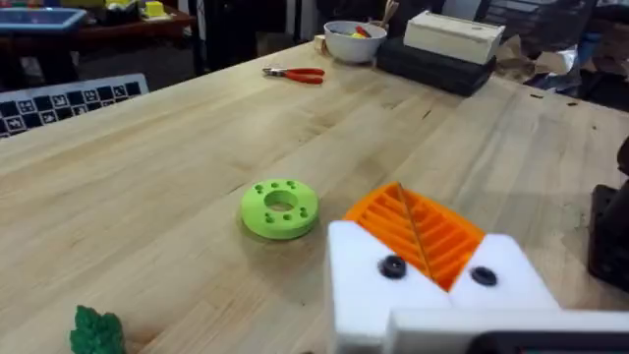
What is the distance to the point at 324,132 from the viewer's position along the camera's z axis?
1.924 ft

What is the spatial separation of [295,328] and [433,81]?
2.137ft

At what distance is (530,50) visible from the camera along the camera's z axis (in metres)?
1.256

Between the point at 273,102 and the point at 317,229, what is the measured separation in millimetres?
336

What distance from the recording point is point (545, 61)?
1.174 meters

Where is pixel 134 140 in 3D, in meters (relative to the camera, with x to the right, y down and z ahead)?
(-0.259, -0.059, 0.522)

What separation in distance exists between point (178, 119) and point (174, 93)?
0.106m

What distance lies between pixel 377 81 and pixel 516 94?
31.1cm

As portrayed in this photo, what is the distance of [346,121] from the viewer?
24.63 inches

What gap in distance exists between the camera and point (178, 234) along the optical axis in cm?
38.2

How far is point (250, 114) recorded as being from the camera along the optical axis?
24.32 inches

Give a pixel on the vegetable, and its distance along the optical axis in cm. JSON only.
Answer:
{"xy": [98, 330], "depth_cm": 26.5}

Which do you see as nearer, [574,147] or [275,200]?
[275,200]

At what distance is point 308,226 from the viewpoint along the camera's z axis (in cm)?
38.9

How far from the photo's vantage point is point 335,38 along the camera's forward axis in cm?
82.4

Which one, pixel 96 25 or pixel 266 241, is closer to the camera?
pixel 266 241

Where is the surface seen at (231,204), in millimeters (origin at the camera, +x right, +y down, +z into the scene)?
(-96, 28, 427)

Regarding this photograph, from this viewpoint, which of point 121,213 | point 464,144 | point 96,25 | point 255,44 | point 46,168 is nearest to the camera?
point 121,213
